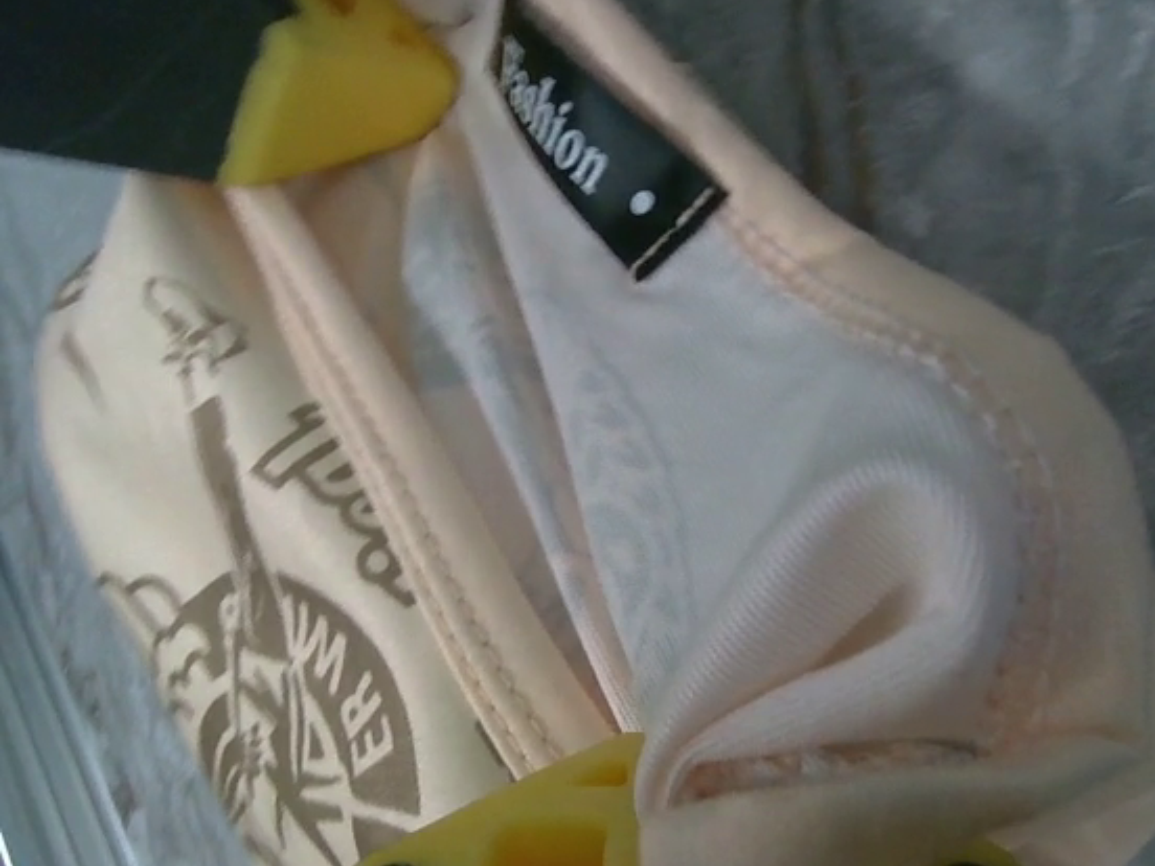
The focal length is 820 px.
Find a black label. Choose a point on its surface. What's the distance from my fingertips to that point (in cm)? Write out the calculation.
Where the fingertips would meet: pixel (681, 774), depth ≈ 9.3 cm
Black label: pixel (635, 187), depth ≈ 10.4 cm
Ahead = object depth - fingertip depth = 10.4 - 9.3 = 1.1 cm
Right of the fingertips ≈ -0.6 cm
Down from the fingertips ≈ -7.1 cm
Distance = √(ahead² + right² + down²) = √(1.1² + (-0.6)² + (-7.1)²) = 7.2 cm
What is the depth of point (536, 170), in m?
0.115
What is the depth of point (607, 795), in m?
0.076
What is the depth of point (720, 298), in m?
0.097
